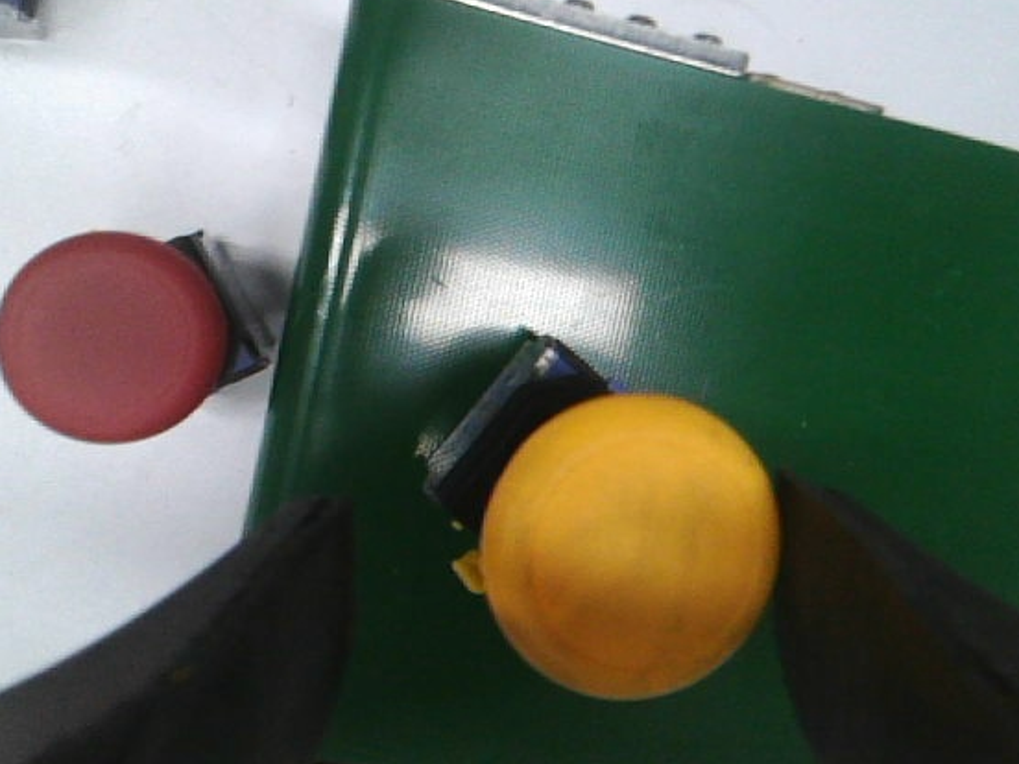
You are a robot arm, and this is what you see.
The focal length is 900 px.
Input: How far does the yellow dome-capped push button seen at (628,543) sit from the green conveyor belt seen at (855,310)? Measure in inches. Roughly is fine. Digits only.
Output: 4
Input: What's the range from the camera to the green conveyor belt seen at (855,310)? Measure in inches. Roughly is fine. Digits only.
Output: 8
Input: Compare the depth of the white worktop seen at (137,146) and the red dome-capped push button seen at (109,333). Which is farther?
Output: white worktop
